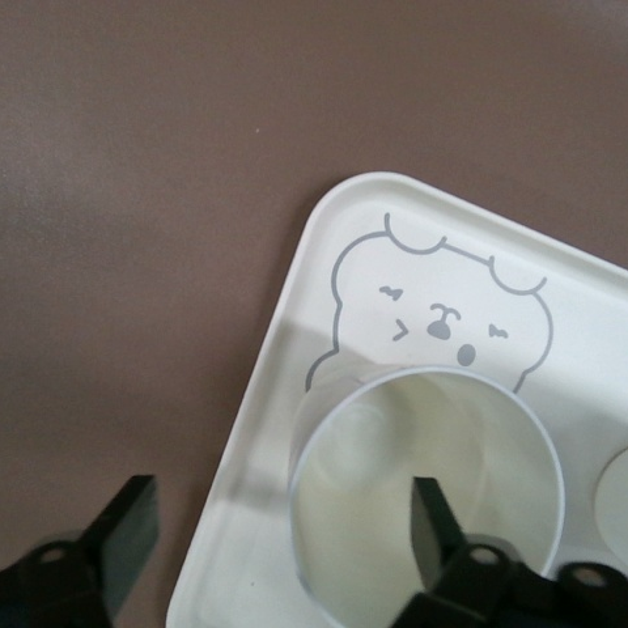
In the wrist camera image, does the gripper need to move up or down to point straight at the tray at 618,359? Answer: up
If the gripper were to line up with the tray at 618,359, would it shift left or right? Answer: right
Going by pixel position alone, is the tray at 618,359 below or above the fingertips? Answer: above
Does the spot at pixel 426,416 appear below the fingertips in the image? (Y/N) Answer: N
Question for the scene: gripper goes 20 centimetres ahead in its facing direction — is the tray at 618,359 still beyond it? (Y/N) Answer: N
